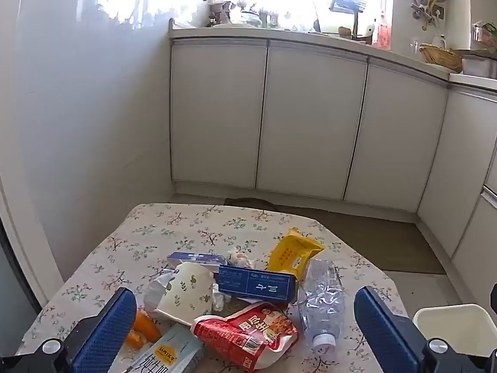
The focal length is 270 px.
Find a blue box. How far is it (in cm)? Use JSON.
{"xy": [269, 286], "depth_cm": 36.5}
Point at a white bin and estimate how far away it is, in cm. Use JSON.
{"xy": [465, 327], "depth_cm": 40.1}
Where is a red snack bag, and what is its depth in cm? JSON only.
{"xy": [230, 337], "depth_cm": 28.0}
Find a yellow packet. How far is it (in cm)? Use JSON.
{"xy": [294, 251], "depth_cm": 49.3}
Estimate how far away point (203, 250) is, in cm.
51.3
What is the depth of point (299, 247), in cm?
49.4
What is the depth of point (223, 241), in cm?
53.8
